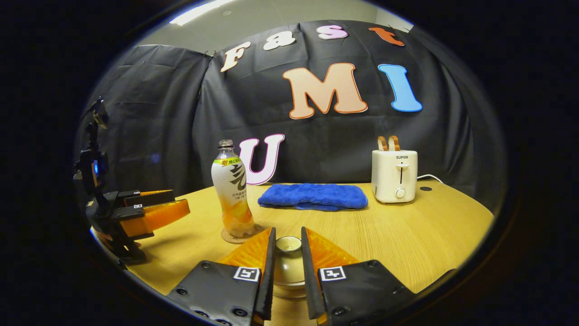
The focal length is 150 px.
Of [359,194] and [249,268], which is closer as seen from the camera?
[249,268]

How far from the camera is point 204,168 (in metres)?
0.852

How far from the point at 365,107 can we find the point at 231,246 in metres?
0.755

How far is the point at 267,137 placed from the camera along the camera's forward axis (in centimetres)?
80.0

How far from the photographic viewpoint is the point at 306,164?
0.747 m

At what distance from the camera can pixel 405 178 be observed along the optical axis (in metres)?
0.334

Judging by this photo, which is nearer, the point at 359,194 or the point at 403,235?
the point at 403,235

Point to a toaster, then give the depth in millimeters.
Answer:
(394, 176), 351 millimeters

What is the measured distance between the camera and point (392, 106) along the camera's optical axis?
19.73 inches

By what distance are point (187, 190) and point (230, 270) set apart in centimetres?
100.4

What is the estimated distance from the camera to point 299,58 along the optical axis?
23.65 inches

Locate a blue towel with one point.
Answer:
(313, 195)

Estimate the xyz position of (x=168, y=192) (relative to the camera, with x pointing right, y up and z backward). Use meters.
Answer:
(-0.266, -0.063, -0.228)

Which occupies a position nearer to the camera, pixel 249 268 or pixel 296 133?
pixel 249 268

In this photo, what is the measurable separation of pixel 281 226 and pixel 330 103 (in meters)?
0.617

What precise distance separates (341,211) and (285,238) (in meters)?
0.297

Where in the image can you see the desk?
[407,236]

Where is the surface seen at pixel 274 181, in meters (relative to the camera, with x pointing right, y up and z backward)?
(-0.092, -0.097, -0.808)

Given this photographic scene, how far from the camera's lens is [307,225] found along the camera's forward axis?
1.060 ft

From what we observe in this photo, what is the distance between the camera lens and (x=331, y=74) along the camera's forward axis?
56.0 centimetres
